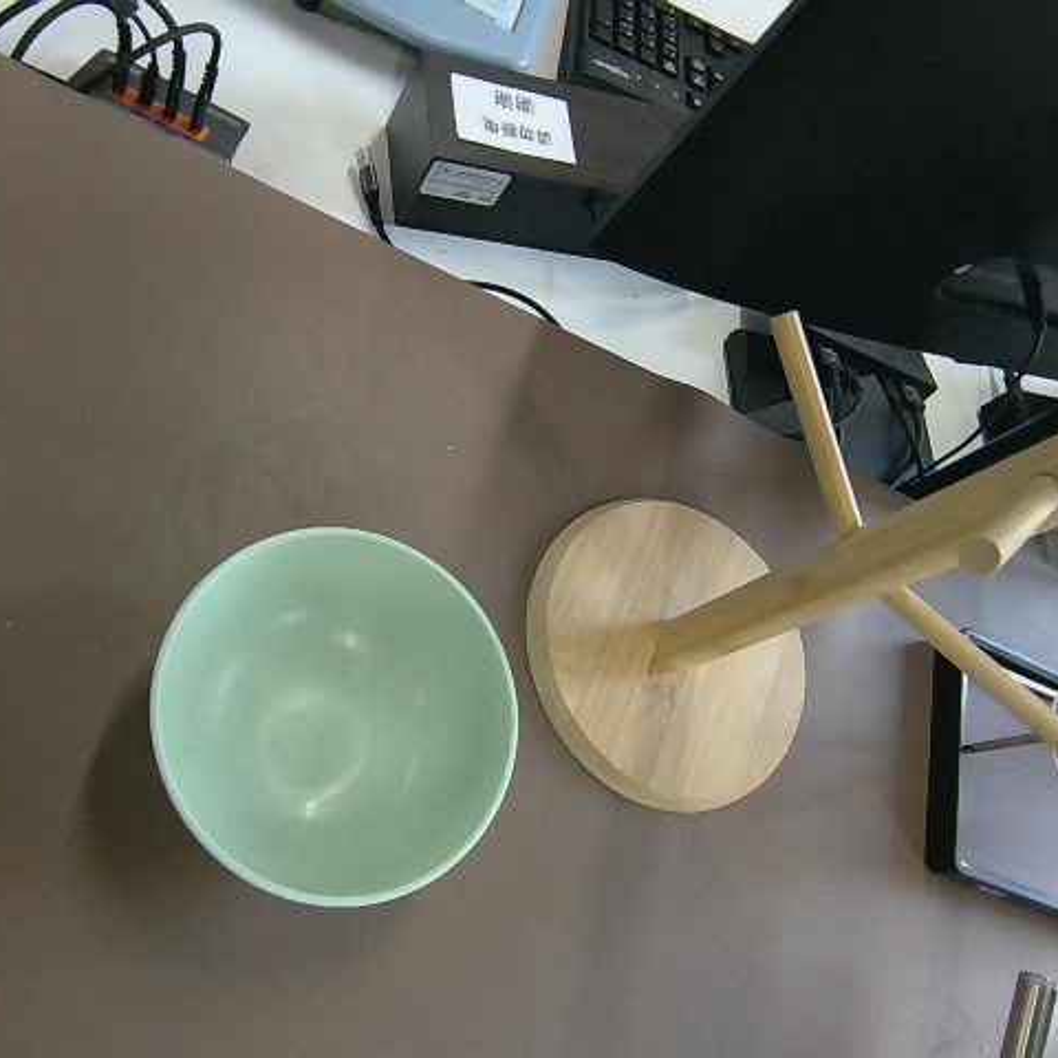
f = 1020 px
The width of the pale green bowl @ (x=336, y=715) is 5.2 in.
